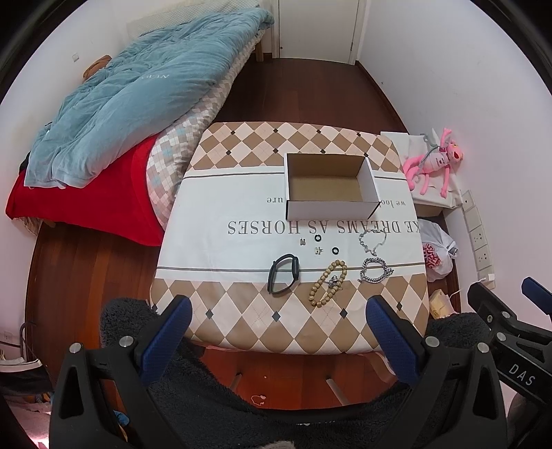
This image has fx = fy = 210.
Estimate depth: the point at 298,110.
About 1.296m.

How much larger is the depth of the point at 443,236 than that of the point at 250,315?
0.354m farther.

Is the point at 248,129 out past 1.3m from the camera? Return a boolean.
false

